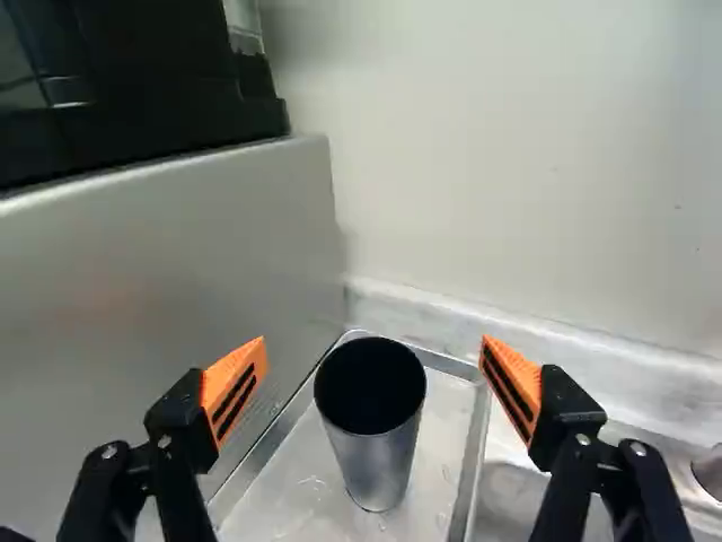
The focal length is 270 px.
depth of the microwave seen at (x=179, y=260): 18.6 cm
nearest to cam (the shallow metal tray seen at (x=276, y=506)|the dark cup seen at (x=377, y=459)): the dark cup
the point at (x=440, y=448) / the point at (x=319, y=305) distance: 23.0 cm
